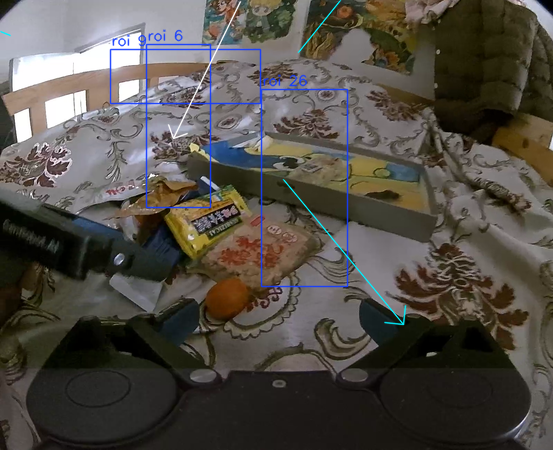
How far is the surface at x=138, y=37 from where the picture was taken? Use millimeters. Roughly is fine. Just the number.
1099
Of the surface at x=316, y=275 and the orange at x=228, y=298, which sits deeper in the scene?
surface at x=316, y=275
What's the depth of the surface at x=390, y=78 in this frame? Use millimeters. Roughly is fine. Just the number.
941
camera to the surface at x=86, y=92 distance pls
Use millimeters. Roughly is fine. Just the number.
465
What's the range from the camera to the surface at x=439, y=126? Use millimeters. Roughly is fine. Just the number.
703
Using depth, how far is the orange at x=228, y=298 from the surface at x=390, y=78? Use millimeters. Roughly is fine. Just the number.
1214
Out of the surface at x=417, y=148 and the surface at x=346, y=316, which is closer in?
surface at x=346, y=316
